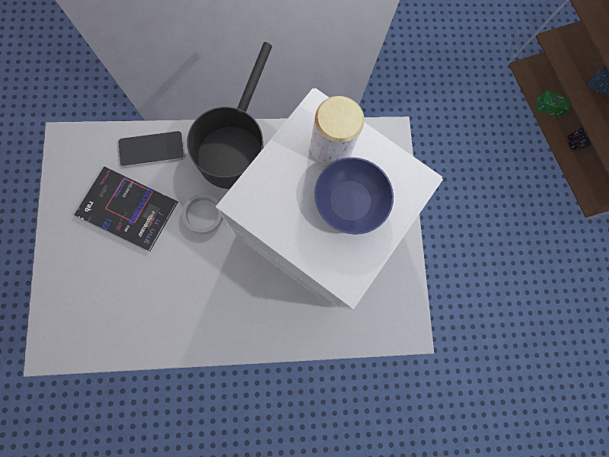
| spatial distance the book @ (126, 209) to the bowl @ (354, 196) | 55.9 centimeters |
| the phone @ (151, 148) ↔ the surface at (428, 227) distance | 123.4 centimeters |
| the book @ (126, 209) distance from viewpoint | 90.1 centimeters |
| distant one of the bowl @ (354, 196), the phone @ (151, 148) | the phone |
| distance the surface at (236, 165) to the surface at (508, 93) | 158.0 centimeters |
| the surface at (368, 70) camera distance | 140.3 centimeters |
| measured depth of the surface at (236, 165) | 94.7 centimeters |
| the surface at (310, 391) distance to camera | 156.3 centimeters |
